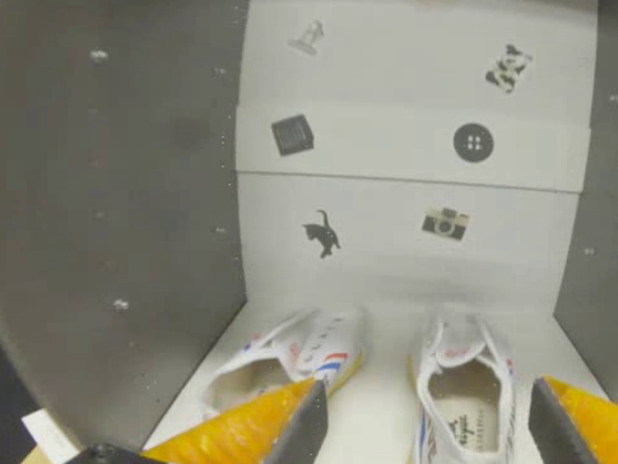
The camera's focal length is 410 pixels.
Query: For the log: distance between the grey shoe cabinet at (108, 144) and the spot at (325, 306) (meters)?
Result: Roughly 0.296m in a straight line.
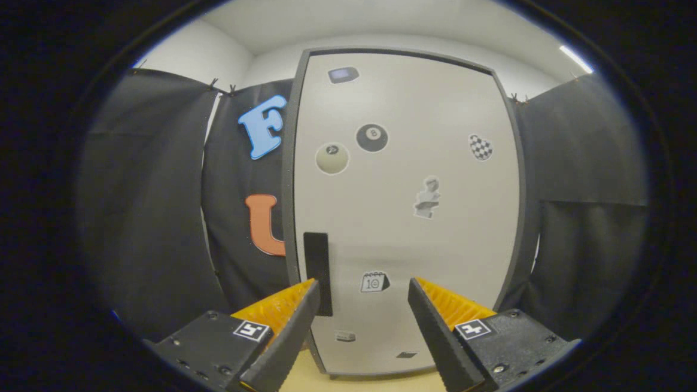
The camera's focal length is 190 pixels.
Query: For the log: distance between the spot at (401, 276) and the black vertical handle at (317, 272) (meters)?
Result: Roughly 0.129m in a straight line.
